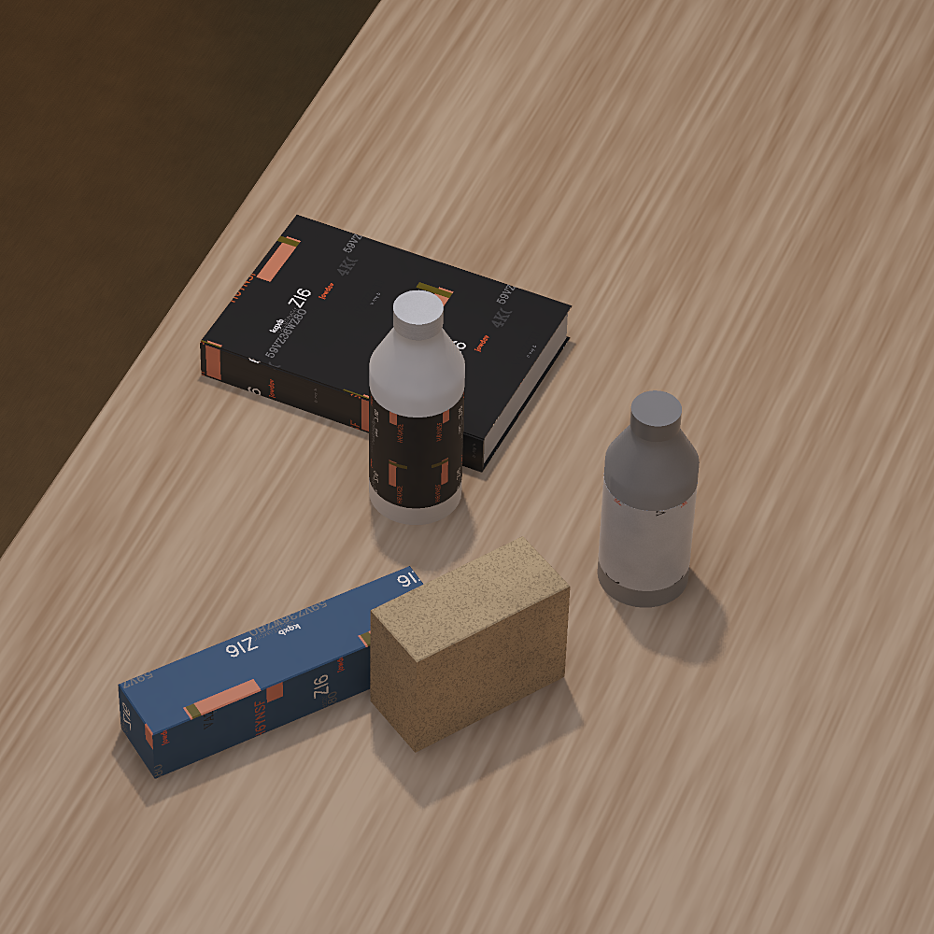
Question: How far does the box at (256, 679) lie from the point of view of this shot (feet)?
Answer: 7.0

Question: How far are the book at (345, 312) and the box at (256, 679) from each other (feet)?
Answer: 1.1

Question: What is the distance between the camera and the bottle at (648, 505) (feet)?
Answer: 7.1

